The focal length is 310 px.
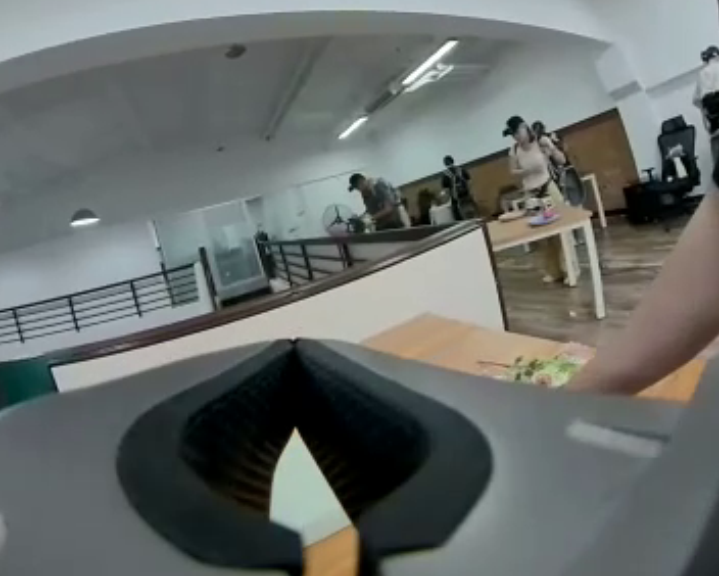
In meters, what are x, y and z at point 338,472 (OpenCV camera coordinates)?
(-0.005, 0.062, 0.102)

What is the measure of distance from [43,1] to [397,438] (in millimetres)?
1649

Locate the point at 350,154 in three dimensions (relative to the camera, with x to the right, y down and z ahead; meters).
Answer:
(-0.095, -1.970, 4.297)

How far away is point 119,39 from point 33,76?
417mm

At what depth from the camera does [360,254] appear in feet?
7.998

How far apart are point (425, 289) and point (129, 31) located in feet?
5.221

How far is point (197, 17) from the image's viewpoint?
30.17 inches

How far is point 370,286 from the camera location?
3.980ft

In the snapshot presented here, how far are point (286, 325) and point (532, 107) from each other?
4.195 meters

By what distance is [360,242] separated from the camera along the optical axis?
236.4 centimetres

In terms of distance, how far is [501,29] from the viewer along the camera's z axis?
163.8cm

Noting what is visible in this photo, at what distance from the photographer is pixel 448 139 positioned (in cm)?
409.6

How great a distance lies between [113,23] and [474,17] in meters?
1.988

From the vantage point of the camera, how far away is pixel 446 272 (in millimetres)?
1374

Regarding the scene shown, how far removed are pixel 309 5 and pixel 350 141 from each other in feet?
11.283

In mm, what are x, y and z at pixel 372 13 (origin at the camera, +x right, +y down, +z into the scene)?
(123, -1302, 1117)

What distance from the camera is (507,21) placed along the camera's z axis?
154.8cm

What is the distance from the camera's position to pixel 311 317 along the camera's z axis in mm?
1117
